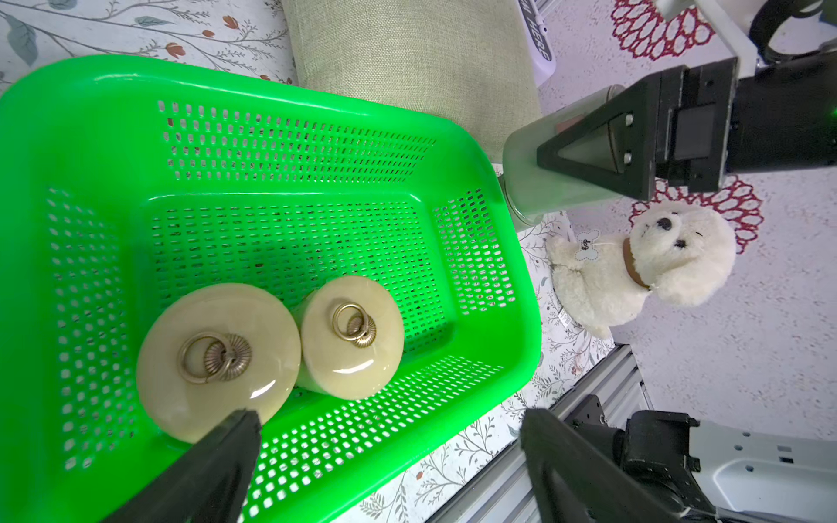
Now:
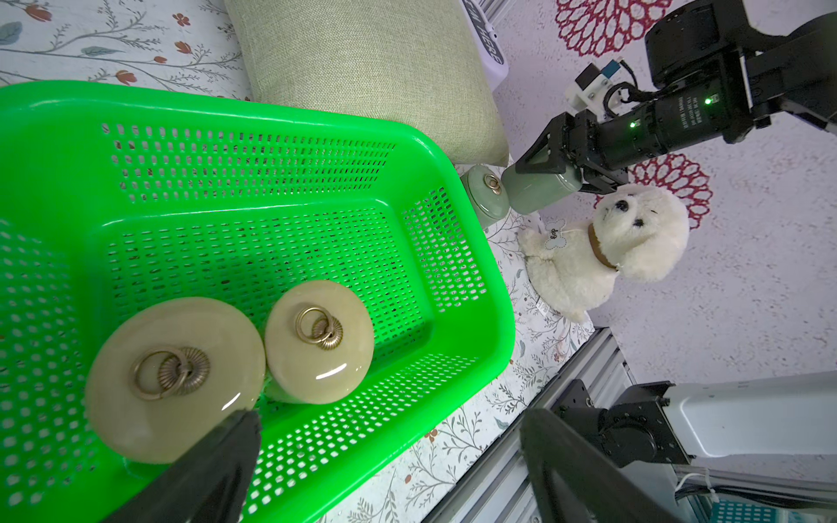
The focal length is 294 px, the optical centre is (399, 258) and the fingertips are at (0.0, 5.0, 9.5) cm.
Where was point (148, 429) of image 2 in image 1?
[187, 409]
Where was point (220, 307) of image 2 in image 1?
[263, 296]
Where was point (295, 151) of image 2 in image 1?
[337, 140]
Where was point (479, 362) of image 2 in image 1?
[504, 372]
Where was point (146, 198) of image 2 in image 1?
[190, 176]
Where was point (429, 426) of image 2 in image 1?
[452, 433]
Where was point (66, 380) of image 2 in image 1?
[113, 350]
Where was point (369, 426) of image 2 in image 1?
[393, 425]
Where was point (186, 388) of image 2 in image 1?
[229, 374]
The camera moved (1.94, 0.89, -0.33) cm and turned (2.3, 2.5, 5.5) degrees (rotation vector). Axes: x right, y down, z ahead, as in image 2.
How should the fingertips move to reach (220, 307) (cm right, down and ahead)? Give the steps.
In image 1: (263, 296)
Lens distortion: small
With the camera's turn undone = (263, 296) rotated by (-2.3, -2.5, -5.5) degrees = (251, 323)
Shift in x = 251 - 220 = 31 px
Pixels from centre = 251 - 399 = -148 px
Depth = (focal length * move right - pixels from centre * move ahead) / shift = (294 * 1.94 - (-148) * (-0.33)) / 31 = (570.36 - 48.84) / 31 = 521.52 / 31 = 16.8 cm
Right of the camera: about -10.2 cm
Down from the camera: about 2.6 cm
From the fingertips = (right, down, depth) - fingertips = (-10.2, 2.6, 16.8) - (0.0, 5.0, 9.5) = (-10.2, -2.4, 7.3) cm
Between the fingers? no
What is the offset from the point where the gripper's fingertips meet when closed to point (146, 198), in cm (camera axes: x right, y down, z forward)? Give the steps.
In image 1: (190, 176)
Lens distortion: small
With the camera's turn undone = (190, 176) rotated by (-2.3, -2.5, -5.5) degrees = (166, 207)
Shift in x = 166 - 146 = 20 px
Pixels from centre = 166 - 399 = -233 px
Depth = (focal length * move right - pixels from centre * move ahead) / shift = (294 * 1.94 - (-233) * (-0.33)) / 20 = (570.36 - 76.89) / 20 = 493.47 / 20 = 24.7 cm
Right of the camera: about -21.3 cm
Down from the camera: about -4.7 cm
From the fingertips = (right, down, depth) - fingertips = (-21.3, -4.7, 24.7) - (0.0, 5.0, 9.5) = (-21.3, -9.7, 15.2) cm
Between the fingers? no
